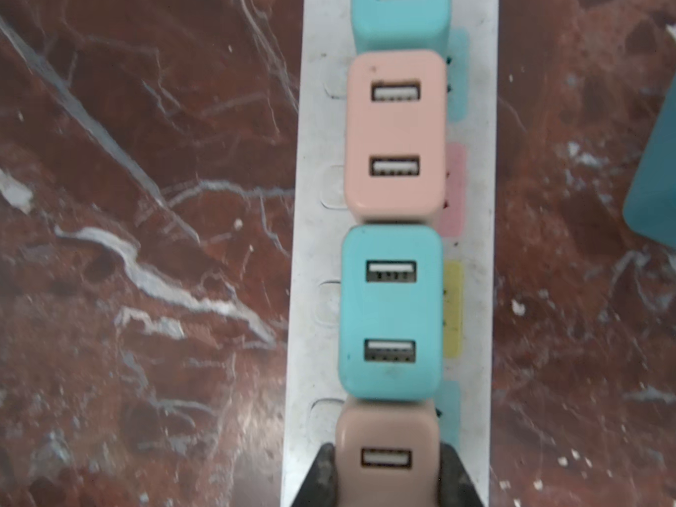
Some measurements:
Hey, can you tell me if the teal plug at (391, 311) is narrower than 6.1 cm?
(A) Yes
(B) No
A
Along the camera's depth axis, is the white power strip closer or farther than the pink plug at (386, 504)?
(A) closer
(B) farther
B
Is the pink plug at (386, 504) down or up from the white power strip, going by the image?
(A) down
(B) up
A
Is the white power strip at a smaller or larger distance from the camera than the teal plug at (391, 311)? Pick closer or farther.
(A) closer
(B) farther
B
If the pink plug at (386, 504) were slid to the teal plug at (391, 311), which way would it move in the image, down or up?
(A) up
(B) down
A
